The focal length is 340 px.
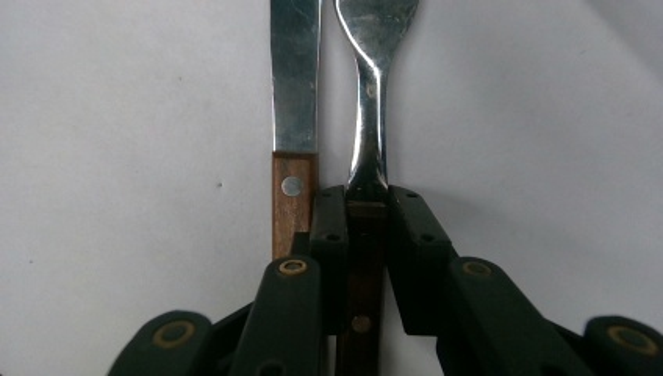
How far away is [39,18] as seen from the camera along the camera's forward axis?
10.1cm

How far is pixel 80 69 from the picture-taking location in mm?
104

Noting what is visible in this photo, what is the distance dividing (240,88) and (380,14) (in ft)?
0.150

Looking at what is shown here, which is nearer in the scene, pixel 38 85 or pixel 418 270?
pixel 418 270

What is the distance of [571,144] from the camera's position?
0.329 ft

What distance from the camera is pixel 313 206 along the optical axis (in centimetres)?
10.0

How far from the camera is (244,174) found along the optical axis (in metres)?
0.107

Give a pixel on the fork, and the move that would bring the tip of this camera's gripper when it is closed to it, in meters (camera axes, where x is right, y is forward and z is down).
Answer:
(368, 118), offset (0.002, -0.011, -0.029)

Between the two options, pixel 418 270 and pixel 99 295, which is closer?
pixel 418 270

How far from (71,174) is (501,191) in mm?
139

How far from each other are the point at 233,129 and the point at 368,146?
1.64 inches

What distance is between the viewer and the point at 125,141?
0.108 m

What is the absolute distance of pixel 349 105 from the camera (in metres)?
0.101

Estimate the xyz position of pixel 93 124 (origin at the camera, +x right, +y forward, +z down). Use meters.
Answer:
(-0.076, 0.107, -0.021)

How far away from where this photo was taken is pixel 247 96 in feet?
0.335

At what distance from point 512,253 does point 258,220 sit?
8.3cm

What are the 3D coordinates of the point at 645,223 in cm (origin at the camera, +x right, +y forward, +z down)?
(9.7, 10.4, 1.0)

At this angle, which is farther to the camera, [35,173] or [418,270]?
[35,173]

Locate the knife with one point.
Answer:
(294, 118)
